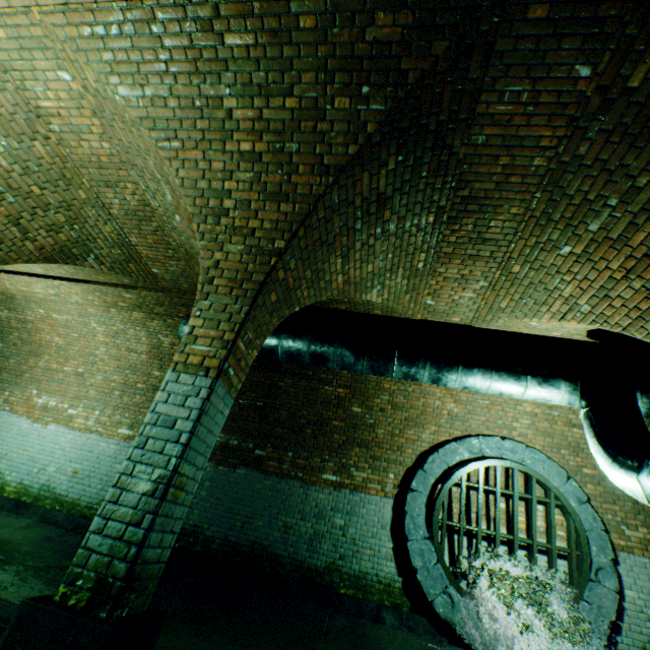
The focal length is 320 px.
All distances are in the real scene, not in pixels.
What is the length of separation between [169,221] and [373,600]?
7183 mm

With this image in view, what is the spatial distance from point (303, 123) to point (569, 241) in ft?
10.4

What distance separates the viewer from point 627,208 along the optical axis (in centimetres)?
312

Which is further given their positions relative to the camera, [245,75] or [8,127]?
[8,127]

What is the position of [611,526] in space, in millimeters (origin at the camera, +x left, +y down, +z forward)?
(-5269, 3702, 5969)

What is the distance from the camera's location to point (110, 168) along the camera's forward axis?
14.4ft

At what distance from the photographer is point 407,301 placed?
523 cm

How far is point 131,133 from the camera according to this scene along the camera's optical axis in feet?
12.3

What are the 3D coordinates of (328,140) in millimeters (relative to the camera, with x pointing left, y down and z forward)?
(-34, -1738, 3064)

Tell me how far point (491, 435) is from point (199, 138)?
23.4 feet

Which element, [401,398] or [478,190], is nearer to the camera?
[478,190]

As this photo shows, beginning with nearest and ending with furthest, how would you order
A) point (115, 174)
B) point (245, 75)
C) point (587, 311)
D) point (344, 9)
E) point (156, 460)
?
point (156, 460) → point (344, 9) → point (245, 75) → point (587, 311) → point (115, 174)

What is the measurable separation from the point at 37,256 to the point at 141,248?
5.14 feet

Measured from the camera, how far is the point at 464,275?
461 cm

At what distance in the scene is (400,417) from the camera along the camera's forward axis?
7.03 meters

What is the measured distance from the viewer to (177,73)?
312 centimetres

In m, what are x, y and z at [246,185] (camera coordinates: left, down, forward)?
(0.80, -1.42, 3.31)

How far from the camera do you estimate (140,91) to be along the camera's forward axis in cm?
328

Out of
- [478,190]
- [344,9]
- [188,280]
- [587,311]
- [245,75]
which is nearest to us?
[344,9]

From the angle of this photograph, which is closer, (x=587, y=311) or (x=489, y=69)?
(x=489, y=69)

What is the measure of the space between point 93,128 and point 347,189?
129 inches

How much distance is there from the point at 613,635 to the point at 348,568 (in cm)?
429

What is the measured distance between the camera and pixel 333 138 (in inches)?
120
